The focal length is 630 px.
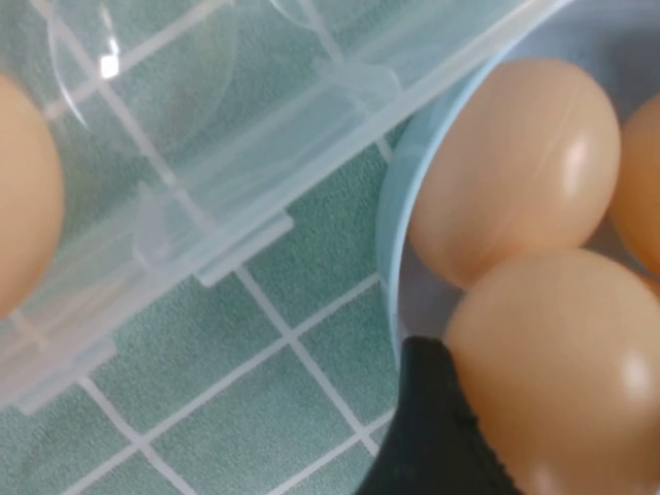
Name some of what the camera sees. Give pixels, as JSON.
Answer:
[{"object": "bowl", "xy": [394, 217]}]

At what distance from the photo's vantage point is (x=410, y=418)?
84 millimetres

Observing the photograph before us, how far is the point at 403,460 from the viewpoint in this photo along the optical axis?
7.2 cm

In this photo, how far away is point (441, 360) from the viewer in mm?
105

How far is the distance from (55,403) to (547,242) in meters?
0.119

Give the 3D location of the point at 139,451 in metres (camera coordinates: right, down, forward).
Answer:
(-0.049, 0.050, 0.160)

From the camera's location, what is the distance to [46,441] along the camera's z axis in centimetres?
15.4

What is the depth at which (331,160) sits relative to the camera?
0.088 metres

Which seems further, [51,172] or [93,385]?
[93,385]

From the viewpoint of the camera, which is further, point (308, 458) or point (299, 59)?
point (308, 458)

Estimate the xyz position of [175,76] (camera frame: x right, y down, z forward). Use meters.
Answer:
(-0.034, -0.038, 0.136)

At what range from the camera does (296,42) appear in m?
0.139

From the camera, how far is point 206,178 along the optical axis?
137 mm

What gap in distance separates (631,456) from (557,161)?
0.166ft

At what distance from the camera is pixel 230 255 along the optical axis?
90 mm

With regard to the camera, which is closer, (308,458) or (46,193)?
(46,193)

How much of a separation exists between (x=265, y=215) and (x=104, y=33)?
0.070 metres

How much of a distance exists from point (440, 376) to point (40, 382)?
59 millimetres
